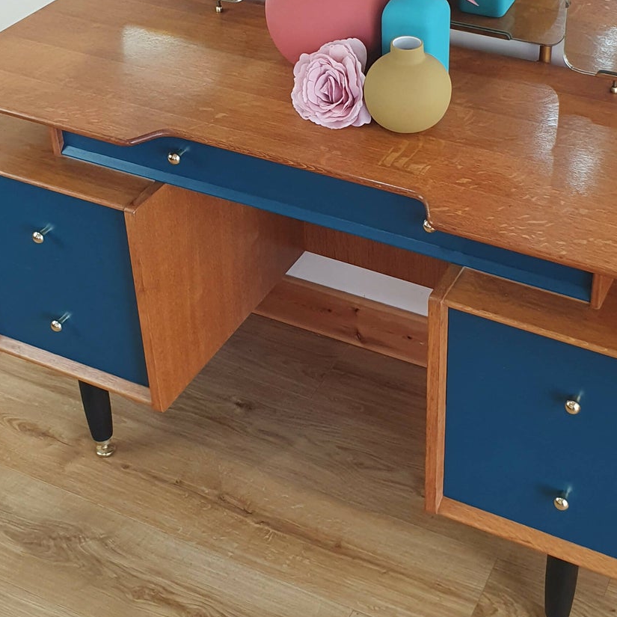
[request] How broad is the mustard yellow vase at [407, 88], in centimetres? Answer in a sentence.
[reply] To fit around the mustard yellow vase at [407, 88], the fingers should spread 11.4 cm.
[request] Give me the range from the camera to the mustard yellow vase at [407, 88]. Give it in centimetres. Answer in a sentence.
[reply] The range from the camera to the mustard yellow vase at [407, 88] is 219.6 cm.
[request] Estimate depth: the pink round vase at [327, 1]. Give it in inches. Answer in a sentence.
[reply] Measured from the camera, the pink round vase at [327, 1] is 89.9 in away.
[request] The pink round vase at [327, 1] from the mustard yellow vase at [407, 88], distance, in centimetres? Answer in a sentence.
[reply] The vector from the pink round vase at [327, 1] to the mustard yellow vase at [407, 88] has a length of 18.4 cm.
